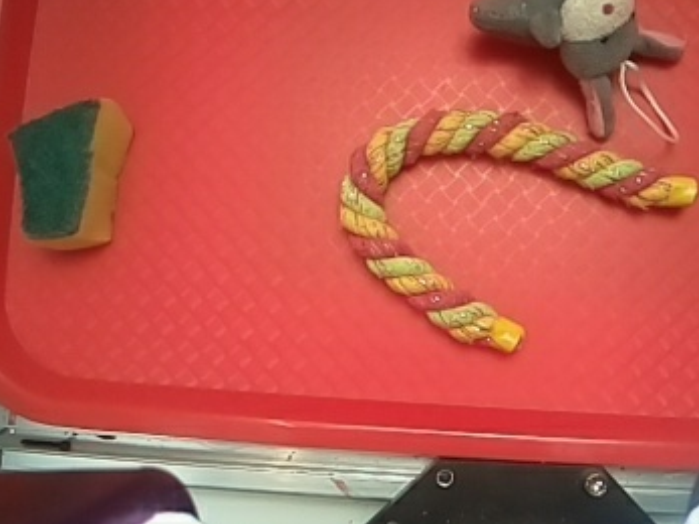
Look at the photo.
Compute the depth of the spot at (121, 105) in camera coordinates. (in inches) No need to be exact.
14
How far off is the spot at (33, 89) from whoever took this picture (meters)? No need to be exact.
0.36
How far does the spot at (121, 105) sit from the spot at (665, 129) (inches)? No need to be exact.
11
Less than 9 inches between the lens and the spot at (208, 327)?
No.
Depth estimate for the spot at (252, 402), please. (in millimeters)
321
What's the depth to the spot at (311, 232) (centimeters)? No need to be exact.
33
